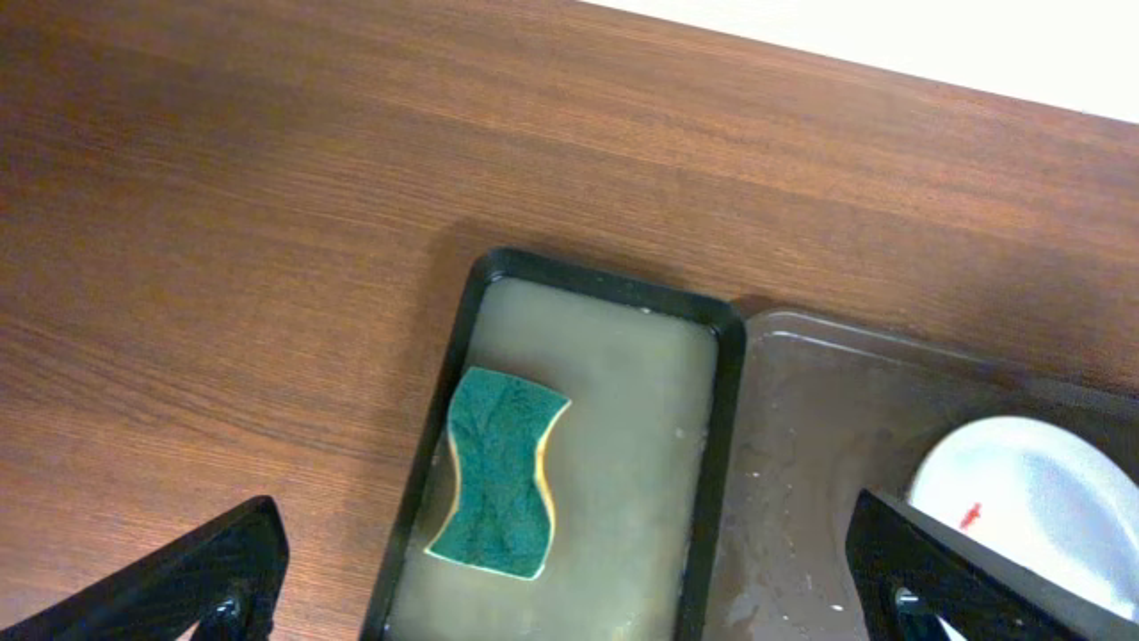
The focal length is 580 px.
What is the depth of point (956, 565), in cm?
7.1
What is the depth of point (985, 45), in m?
0.48
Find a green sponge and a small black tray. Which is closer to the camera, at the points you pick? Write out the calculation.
Green sponge: at (495, 535), depth ≈ 33.8 cm
Small black tray: at (516, 264), depth ≈ 41.0 cm
Depths: 33.8 < 41.0
Answer: green sponge
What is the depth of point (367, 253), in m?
0.42
